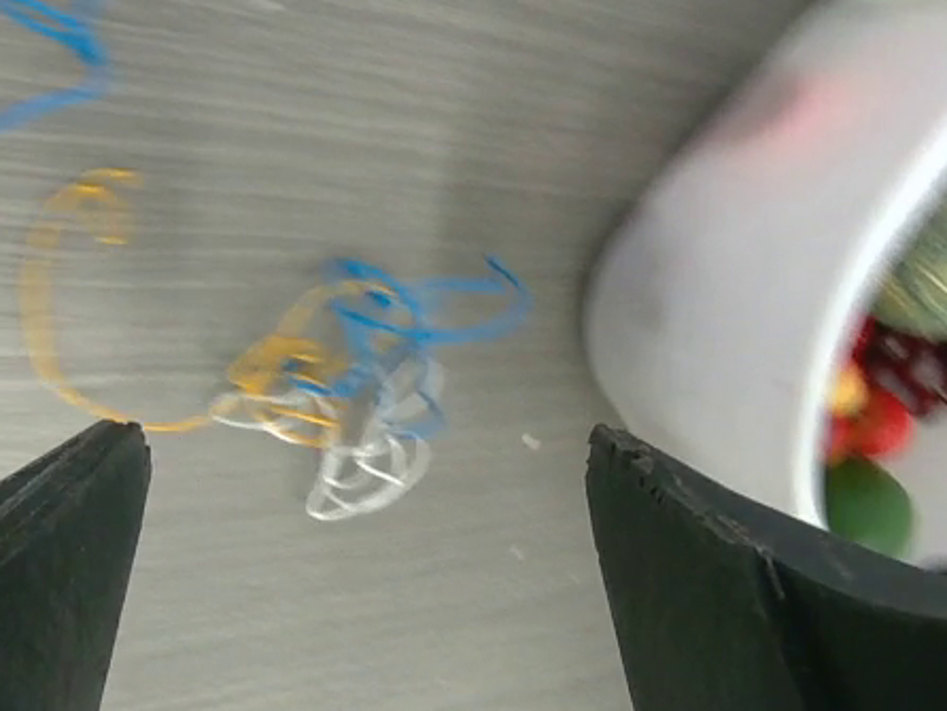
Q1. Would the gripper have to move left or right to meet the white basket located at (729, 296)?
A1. right

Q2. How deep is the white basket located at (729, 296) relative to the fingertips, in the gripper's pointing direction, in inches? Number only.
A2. 5.3

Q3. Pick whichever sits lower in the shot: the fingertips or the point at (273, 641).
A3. the point at (273, 641)

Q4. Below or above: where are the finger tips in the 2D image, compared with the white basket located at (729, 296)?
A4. below

